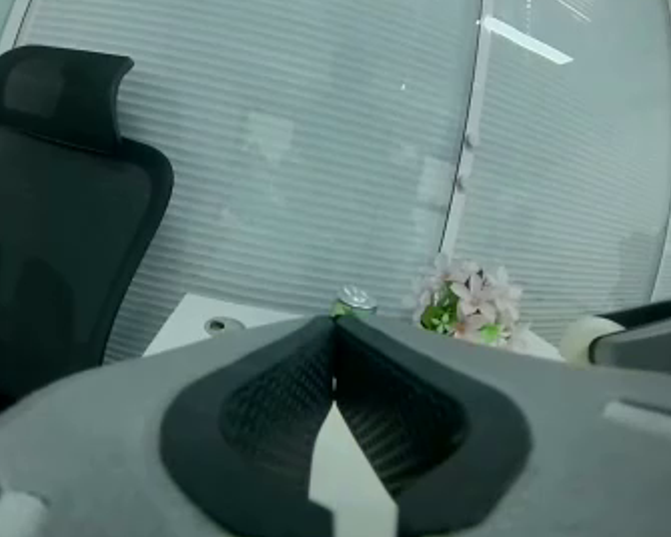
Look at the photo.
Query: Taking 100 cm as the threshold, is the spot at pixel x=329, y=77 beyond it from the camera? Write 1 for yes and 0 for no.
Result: 0
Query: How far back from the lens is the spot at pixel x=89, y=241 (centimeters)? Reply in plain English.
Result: Around 40.8 cm.
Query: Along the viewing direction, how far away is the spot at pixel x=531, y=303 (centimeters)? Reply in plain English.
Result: Around 78.3 cm.
